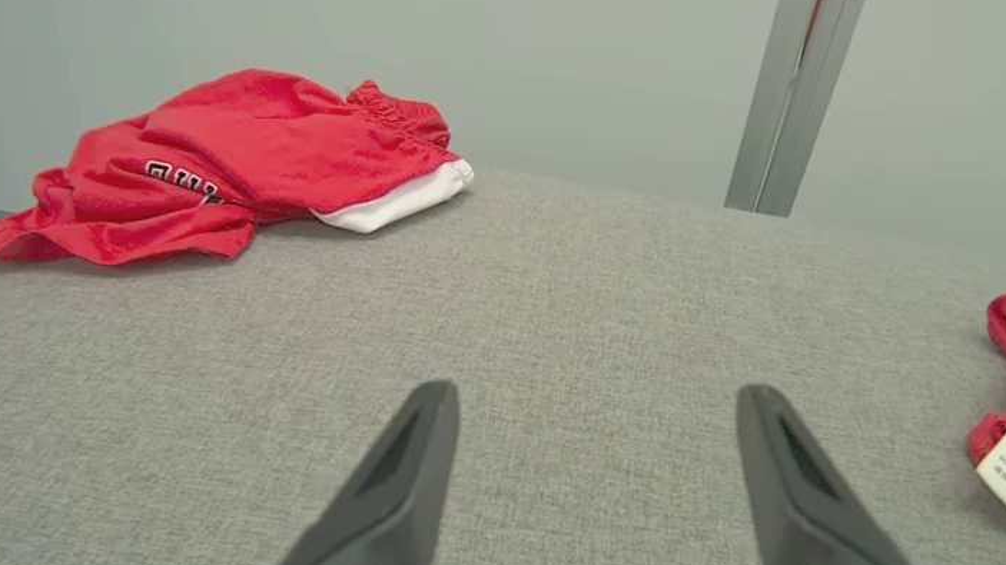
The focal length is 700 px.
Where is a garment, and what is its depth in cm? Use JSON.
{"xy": [255, 152], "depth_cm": 33.0}
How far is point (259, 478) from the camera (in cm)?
21.4
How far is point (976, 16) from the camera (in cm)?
62.1
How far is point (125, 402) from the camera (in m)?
0.235
